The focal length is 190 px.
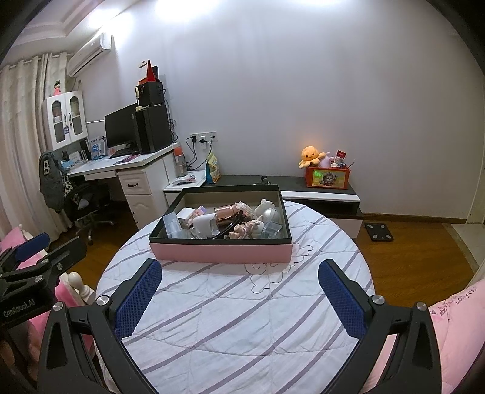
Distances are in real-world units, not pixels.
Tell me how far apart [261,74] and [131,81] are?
4.180 feet

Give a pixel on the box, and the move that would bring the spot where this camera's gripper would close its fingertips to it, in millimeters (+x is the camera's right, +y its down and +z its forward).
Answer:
(221, 252), offset (-32, 45, 208)

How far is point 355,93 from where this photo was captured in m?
1.035

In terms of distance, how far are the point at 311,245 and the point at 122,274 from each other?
40.5 centimetres

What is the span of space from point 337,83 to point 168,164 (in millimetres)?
1504

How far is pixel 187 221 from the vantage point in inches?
17.18

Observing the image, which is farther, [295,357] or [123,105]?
[123,105]

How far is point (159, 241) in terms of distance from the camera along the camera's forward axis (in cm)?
34.2

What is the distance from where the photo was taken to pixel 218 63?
1.141 m

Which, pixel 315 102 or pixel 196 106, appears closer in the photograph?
pixel 315 102

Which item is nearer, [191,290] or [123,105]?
[191,290]

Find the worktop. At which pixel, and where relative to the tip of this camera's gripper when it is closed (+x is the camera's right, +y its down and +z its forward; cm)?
(236, 318), offset (-0.4, 12.9, 11.7)

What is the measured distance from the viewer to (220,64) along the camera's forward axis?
1.144m

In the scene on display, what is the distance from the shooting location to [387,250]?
1.135 metres

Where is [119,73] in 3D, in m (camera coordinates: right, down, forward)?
(-1.247, -1.410, 1.270)

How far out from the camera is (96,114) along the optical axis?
1.558 meters

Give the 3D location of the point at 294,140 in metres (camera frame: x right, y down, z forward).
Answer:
(0.435, -0.532, 1.361)

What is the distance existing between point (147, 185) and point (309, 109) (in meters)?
1.322

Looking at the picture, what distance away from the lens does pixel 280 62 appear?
1061mm
